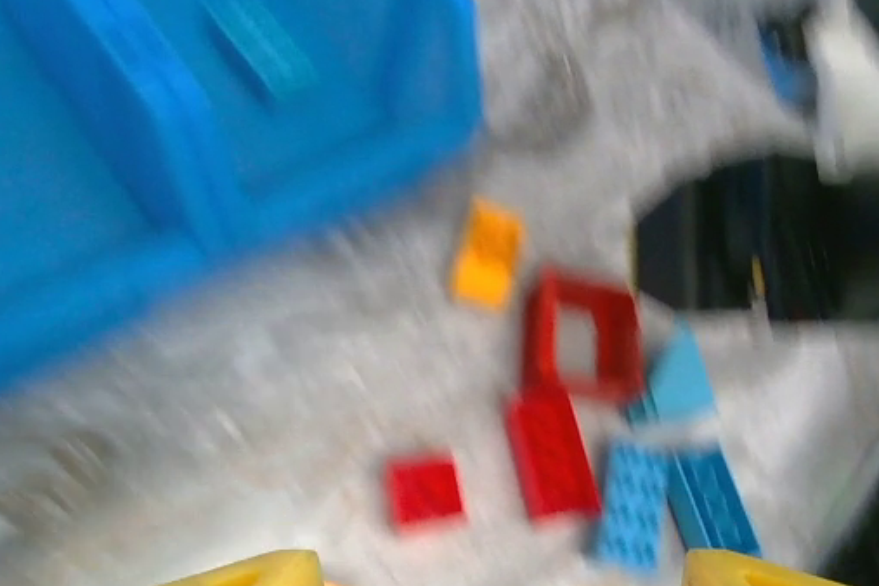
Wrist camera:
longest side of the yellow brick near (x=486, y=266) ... 2 inches.
